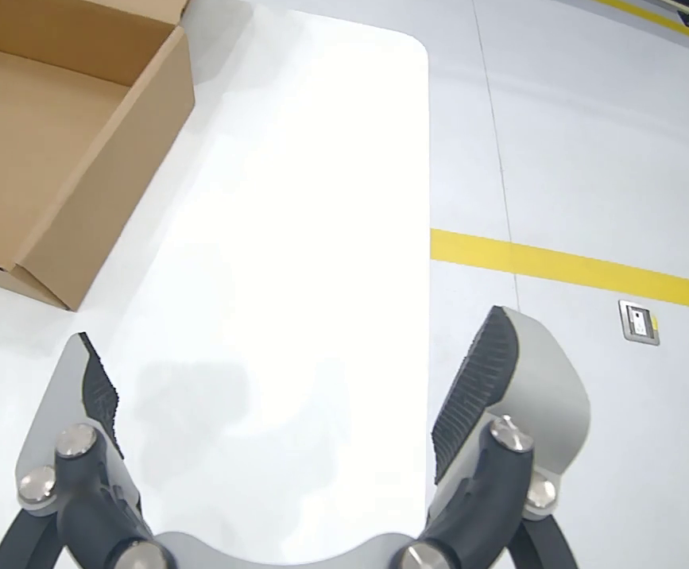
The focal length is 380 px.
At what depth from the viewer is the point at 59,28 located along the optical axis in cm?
27.6

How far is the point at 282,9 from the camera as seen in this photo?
1.223 feet

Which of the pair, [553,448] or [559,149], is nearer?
[553,448]

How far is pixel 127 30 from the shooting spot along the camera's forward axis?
0.882 ft

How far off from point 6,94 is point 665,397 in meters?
1.393

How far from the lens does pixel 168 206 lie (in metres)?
0.269

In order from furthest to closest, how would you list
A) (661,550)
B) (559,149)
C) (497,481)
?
(559,149)
(661,550)
(497,481)

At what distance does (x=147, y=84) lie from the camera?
0.736 feet

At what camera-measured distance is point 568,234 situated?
3.630 feet

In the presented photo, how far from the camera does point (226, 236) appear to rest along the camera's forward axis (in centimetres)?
27.1

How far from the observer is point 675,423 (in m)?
0.996

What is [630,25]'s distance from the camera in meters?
1.651

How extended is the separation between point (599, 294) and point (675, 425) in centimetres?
36.7

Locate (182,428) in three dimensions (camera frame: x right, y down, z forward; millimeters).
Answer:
(-99, 88, 220)

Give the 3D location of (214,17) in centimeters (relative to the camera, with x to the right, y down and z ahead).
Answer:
(-12.5, -25.7, 35.0)

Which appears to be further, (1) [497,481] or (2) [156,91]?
(2) [156,91]

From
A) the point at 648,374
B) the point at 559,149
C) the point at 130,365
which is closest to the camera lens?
the point at 130,365

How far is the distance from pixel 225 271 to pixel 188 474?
129mm

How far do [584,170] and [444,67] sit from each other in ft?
1.760

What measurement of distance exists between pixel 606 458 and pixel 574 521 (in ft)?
0.556

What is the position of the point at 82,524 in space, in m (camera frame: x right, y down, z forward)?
(-0.045, 0.041, 0.059)

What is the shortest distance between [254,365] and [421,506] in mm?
134

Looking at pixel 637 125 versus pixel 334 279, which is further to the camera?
pixel 637 125
